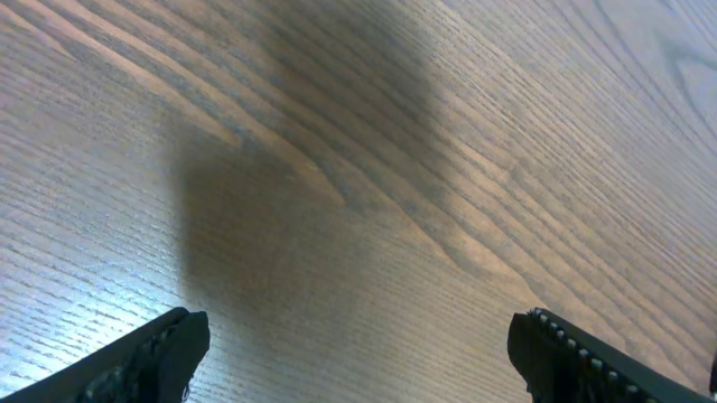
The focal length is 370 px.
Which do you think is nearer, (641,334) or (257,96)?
(257,96)

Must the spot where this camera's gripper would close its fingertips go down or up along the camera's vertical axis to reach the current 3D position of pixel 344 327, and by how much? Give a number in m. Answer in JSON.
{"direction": "down", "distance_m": 0.032}

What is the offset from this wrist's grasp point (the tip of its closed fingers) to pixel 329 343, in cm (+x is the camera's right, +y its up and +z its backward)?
(-1.5, -3.9, -9.1)

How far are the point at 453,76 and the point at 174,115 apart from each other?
0.158 meters

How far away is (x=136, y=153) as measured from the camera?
15.9 cm

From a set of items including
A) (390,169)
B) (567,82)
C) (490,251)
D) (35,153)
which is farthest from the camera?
(567,82)

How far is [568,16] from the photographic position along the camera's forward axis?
0.263 meters

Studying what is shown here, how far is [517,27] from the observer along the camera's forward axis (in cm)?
24.4

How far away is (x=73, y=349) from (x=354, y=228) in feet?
0.433

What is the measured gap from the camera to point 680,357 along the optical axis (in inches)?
11.36

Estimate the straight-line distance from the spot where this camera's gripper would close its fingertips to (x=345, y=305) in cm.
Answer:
9.7

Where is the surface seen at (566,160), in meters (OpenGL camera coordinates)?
(0.144, 0.029, -0.254)

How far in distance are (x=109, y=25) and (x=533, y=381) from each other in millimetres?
208

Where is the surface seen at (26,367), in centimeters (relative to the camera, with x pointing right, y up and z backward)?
(-13.1, -6.5, -14.2)

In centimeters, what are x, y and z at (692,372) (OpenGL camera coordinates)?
(26.9, -13.8, -29.3)

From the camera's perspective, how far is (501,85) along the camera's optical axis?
236mm

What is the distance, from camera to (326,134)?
0.628ft

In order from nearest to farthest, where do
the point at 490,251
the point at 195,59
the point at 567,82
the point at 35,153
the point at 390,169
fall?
the point at 35,153
the point at 195,59
the point at 390,169
the point at 490,251
the point at 567,82

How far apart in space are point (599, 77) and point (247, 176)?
267 mm

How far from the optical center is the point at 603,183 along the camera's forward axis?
0.267m

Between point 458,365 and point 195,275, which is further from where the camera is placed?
point 458,365

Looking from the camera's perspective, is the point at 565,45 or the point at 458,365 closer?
the point at 458,365

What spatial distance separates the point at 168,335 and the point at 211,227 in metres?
0.092

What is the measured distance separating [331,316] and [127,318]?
91 millimetres

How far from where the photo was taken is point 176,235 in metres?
0.163

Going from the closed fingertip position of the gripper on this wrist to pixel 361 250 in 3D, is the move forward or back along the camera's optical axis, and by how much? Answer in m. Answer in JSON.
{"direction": "forward", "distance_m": 0.100}

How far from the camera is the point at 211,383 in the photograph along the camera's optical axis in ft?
0.542
